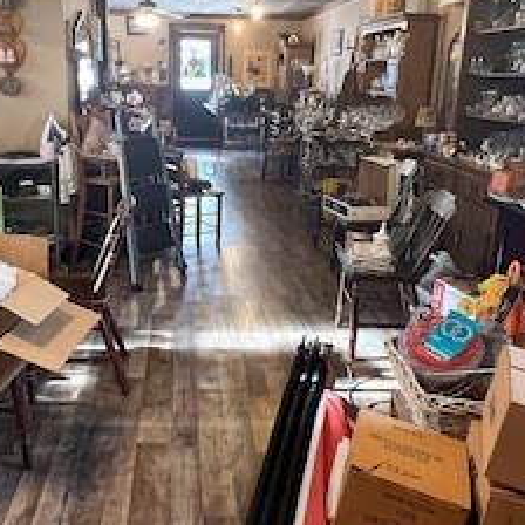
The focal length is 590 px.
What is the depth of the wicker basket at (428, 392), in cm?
130.7
